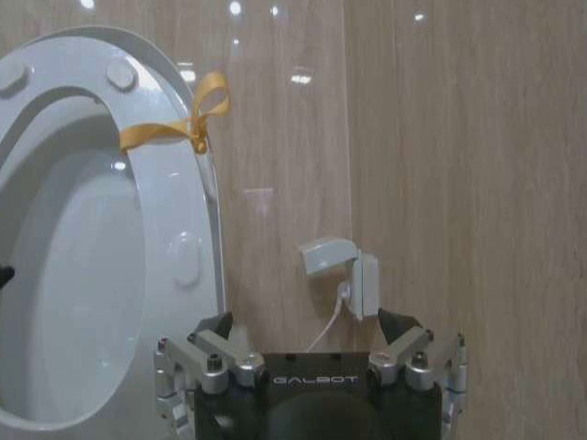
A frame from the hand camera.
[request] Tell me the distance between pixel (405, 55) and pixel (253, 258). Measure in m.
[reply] approx. 0.442 meters
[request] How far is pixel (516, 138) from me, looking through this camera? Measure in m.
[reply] approx. 0.279 meters
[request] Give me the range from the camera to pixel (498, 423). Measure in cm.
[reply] approx. 32.2 centimeters
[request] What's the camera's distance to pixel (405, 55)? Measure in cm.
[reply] approx. 48.7 centimeters
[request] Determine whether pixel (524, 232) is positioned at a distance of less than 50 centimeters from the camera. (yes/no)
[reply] yes
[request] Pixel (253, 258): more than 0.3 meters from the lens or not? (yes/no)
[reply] yes
